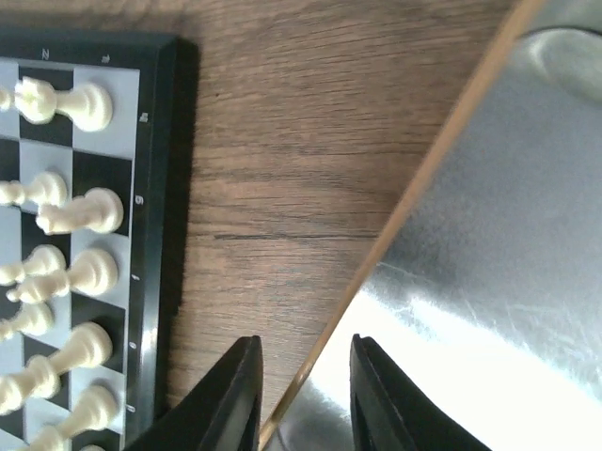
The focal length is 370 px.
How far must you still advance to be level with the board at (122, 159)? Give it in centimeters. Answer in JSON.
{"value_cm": 6.8}
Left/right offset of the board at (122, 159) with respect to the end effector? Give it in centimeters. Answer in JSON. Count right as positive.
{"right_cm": -7.2}
